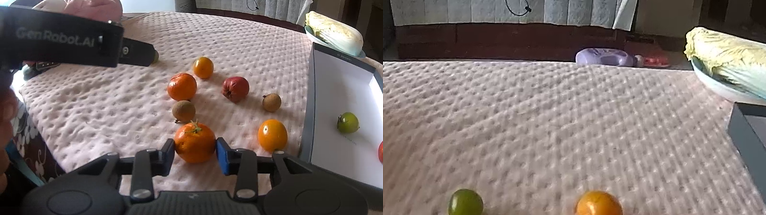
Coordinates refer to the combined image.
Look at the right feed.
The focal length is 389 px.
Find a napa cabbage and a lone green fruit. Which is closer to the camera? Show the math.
Napa cabbage: at (745, 68), depth ≈ 54.7 cm
Lone green fruit: at (466, 206), depth ≈ 29.0 cm
Comparison: 29.0 < 54.7
Closer: lone green fruit
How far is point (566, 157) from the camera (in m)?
0.393
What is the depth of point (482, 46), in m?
1.808
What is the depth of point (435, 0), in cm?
167.0
